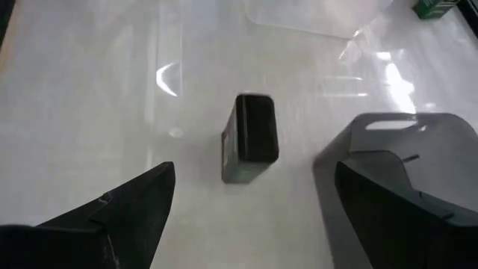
1. distance gripper fingertips→the grey bin at (419, 155)? I need it in centimetres.
25.6 centimetres away.
